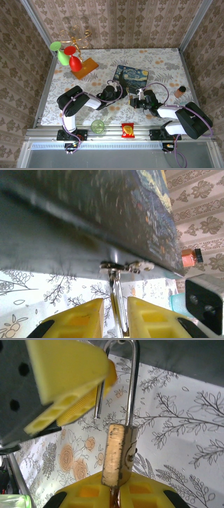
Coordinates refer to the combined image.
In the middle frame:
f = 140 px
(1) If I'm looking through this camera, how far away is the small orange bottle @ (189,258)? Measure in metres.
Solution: 0.381 m.
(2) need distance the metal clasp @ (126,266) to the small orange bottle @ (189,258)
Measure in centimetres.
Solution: 35.7 cm.
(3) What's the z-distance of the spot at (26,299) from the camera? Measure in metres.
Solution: 0.097 m.
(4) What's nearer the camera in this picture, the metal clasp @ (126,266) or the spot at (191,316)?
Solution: The metal clasp @ (126,266).
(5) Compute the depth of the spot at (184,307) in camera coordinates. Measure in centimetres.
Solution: 37.9 cm.
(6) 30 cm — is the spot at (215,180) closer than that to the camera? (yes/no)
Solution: No.
